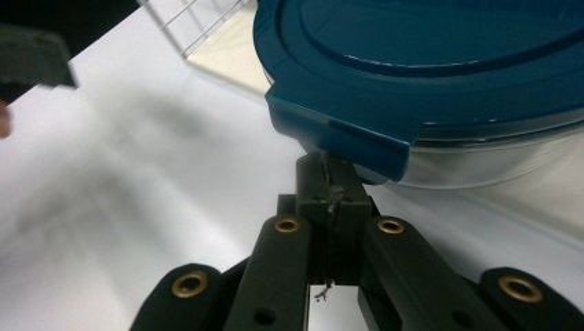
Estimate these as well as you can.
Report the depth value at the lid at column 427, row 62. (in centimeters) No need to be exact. 9 cm
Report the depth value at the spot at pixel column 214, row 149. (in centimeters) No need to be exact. 21 cm
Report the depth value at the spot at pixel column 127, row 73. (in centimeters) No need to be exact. 31 cm
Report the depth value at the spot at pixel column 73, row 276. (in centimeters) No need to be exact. 19 cm
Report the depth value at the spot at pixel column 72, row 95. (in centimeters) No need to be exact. 32 cm
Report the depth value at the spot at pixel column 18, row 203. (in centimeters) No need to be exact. 25 cm
